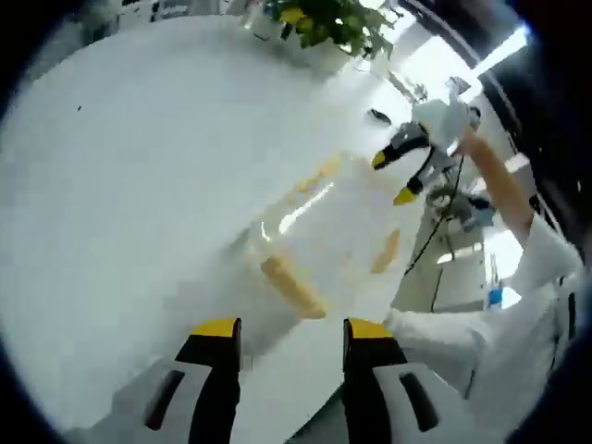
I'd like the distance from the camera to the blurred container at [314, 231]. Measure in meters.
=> 0.249 meters
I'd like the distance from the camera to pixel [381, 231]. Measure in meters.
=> 0.320 meters
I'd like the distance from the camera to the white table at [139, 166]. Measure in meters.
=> 0.163 meters
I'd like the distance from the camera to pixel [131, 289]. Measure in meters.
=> 0.128 meters
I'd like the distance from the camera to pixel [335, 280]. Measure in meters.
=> 0.241 meters
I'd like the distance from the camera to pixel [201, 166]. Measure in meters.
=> 0.201 meters
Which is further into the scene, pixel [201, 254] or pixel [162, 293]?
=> Pixel [201, 254]
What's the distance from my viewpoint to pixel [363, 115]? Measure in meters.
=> 0.460 meters
